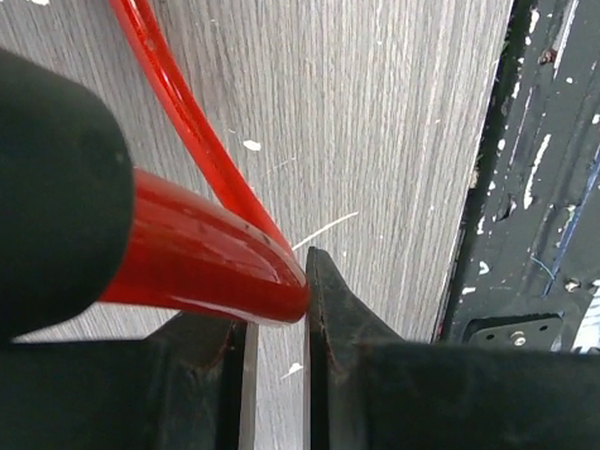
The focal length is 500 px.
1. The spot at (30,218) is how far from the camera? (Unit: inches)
1.5 inches
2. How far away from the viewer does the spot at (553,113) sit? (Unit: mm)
250 millimetres
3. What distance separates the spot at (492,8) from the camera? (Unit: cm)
20.8 centimetres
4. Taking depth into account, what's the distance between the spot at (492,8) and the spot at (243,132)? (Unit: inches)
4.7 inches
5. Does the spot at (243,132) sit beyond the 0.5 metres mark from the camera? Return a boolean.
false
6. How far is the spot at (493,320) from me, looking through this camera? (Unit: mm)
360 millimetres
